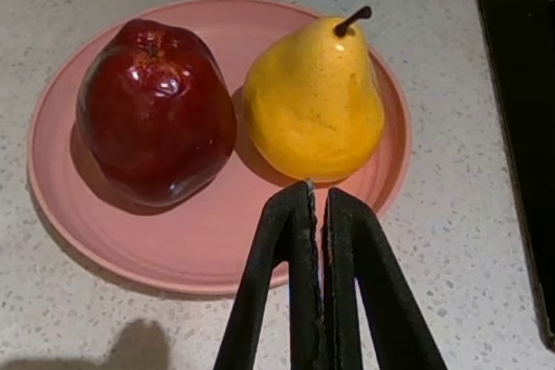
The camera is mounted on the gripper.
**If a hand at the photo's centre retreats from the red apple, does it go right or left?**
Right.

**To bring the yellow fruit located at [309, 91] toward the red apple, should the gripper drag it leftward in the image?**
Yes.

